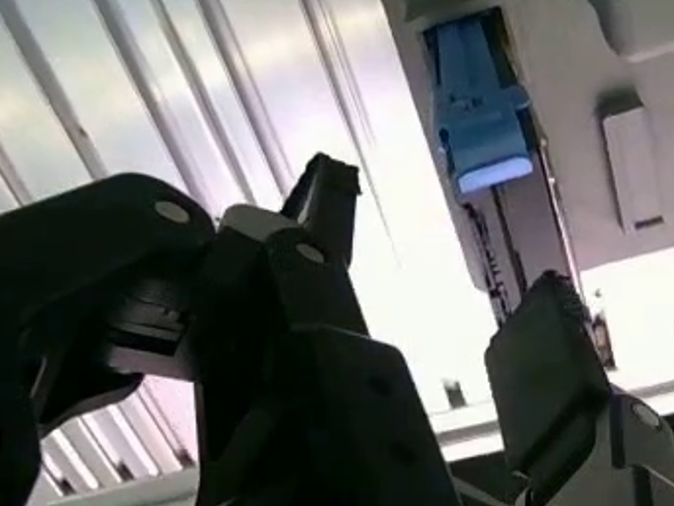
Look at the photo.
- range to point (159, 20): 32.6 cm
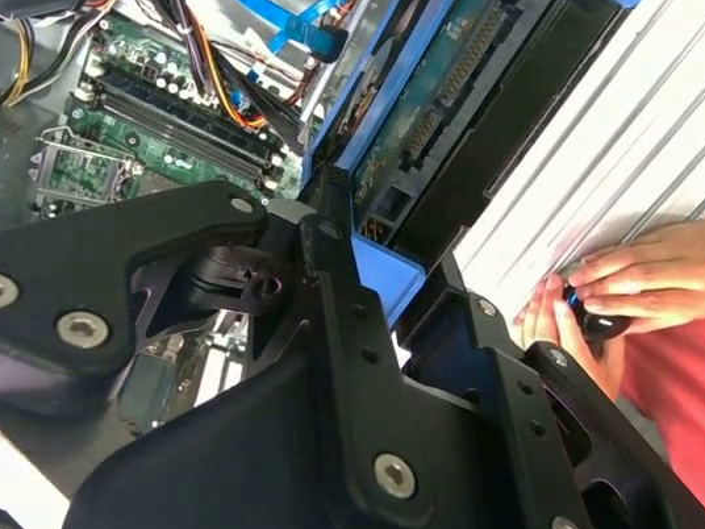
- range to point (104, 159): 40.9 cm
